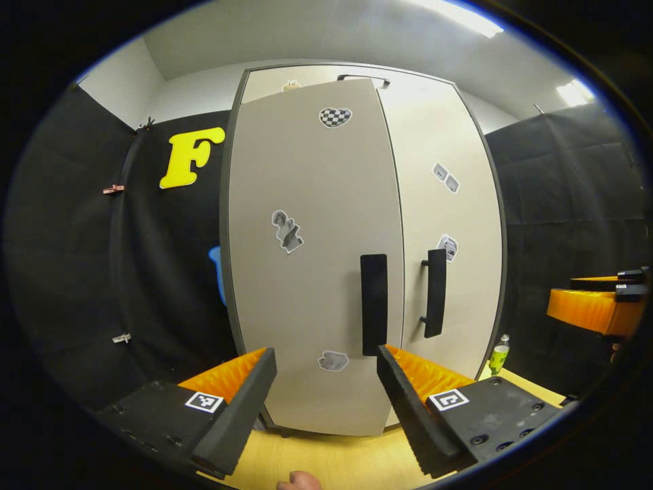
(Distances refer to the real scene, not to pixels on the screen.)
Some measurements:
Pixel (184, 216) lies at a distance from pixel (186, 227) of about 5.3 centimeters.
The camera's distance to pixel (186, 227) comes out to 76.1 centimeters.
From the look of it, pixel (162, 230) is 72.0 centimeters from the camera.
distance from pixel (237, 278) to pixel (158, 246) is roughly 70.3 centimeters
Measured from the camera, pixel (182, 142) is 74.2 centimeters away.
